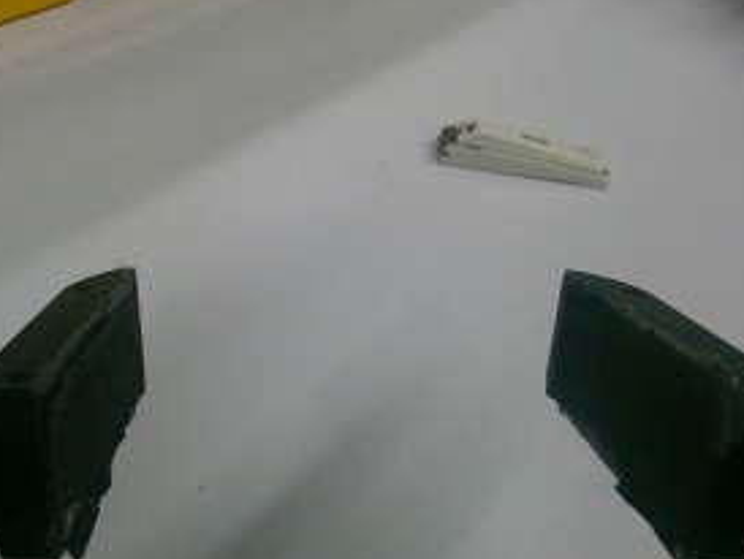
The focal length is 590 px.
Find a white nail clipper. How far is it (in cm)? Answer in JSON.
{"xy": [481, 145], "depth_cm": 22.9}
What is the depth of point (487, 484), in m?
0.165
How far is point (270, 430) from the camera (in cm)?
16.6
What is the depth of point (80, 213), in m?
0.200
